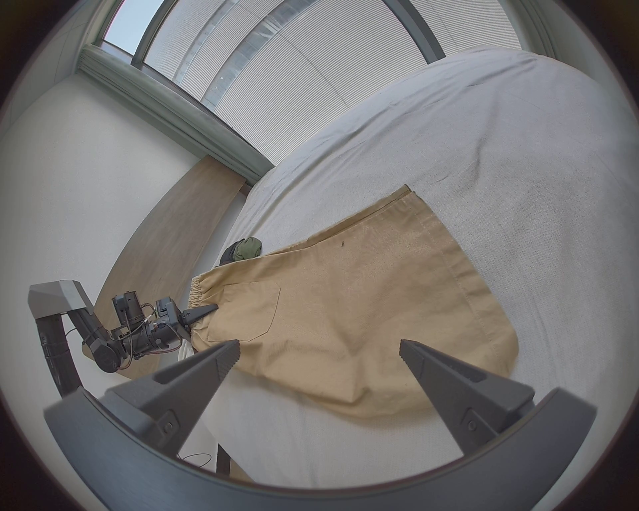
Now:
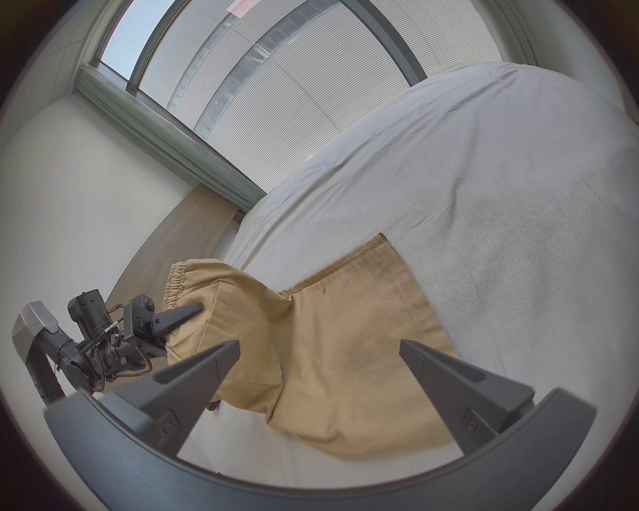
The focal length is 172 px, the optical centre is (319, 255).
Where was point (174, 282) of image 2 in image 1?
moved
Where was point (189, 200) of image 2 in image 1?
[195, 171]
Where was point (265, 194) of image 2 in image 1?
[273, 166]
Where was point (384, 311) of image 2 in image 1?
[413, 259]
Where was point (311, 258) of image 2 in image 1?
[328, 216]
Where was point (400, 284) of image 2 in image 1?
[428, 232]
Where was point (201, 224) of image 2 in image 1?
[208, 195]
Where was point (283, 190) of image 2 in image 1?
[293, 160]
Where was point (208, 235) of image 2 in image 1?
[215, 205]
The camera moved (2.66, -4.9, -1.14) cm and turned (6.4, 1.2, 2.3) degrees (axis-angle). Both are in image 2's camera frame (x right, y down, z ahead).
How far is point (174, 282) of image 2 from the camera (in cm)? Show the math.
Same point in image 1: it moved, so can't triangulate
Estimated depth ≈ 19.9 cm
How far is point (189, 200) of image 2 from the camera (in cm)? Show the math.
Same point in image 1: (195, 171)
Lens distortion: too large to triangulate
Estimated depth ≈ 105.6 cm
